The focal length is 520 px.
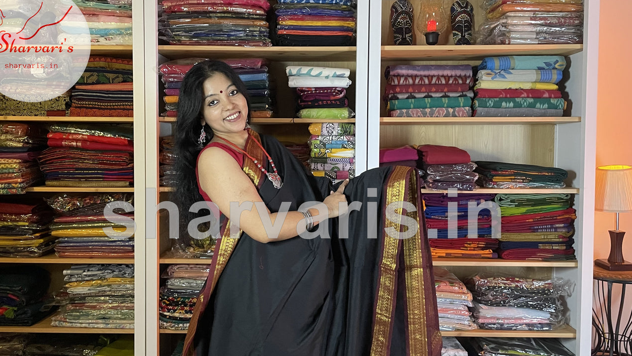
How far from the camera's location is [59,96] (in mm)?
2419

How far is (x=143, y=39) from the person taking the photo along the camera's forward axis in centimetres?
233

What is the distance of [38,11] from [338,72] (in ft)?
4.78

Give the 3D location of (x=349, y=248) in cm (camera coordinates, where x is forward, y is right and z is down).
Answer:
(171, 11, 23)

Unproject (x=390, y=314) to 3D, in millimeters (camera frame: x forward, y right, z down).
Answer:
(1640, 231, 424)

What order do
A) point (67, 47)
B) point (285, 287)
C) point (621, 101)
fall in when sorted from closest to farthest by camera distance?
point (285, 287) < point (67, 47) < point (621, 101)

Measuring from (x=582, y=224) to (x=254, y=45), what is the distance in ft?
5.70

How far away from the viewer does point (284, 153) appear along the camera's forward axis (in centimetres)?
181

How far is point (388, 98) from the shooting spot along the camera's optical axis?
101 inches

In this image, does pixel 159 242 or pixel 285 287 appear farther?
pixel 159 242

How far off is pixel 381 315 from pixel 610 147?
6.42 feet

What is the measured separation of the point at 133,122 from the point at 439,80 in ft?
4.80

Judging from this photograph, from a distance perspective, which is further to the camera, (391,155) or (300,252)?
(391,155)

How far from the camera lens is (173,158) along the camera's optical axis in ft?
5.82

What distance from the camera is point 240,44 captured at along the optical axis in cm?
240

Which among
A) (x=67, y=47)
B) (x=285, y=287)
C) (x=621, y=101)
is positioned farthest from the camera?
(x=621, y=101)

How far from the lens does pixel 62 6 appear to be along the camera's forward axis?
2.43 metres

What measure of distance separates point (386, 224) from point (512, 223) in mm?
1175

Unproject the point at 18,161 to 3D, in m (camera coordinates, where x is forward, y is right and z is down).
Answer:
(2.42, -1.40, -0.08)

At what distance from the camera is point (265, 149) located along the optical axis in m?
1.77

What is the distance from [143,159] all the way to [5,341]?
1.19 metres

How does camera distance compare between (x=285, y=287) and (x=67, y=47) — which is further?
(x=67, y=47)

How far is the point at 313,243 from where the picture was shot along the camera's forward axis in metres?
1.64
